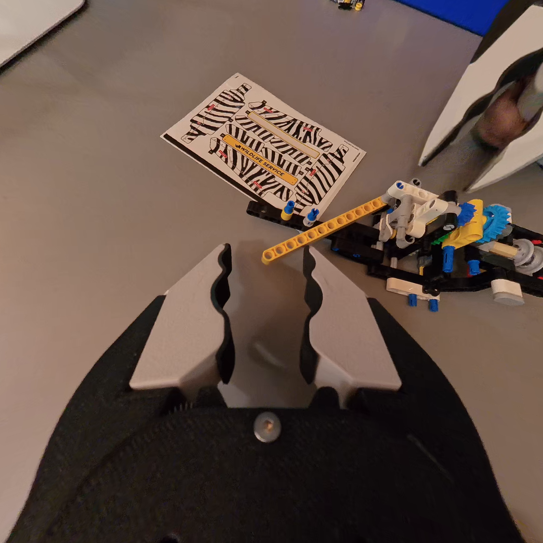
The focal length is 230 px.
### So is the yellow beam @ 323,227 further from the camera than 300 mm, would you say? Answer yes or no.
no

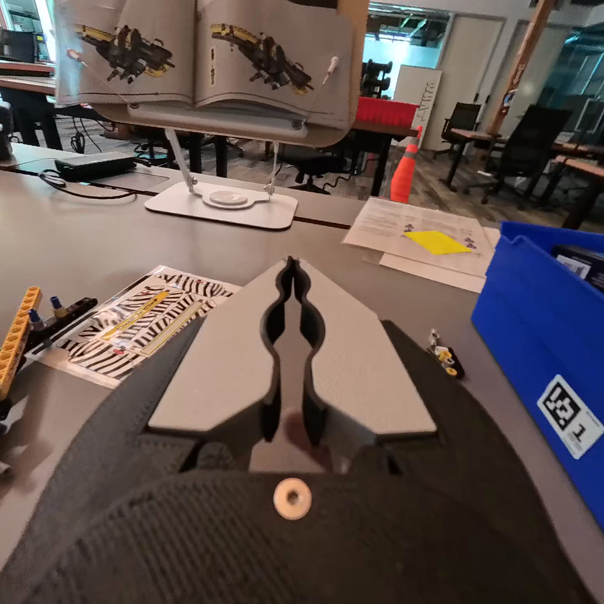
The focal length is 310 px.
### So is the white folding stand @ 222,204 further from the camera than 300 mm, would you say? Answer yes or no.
yes

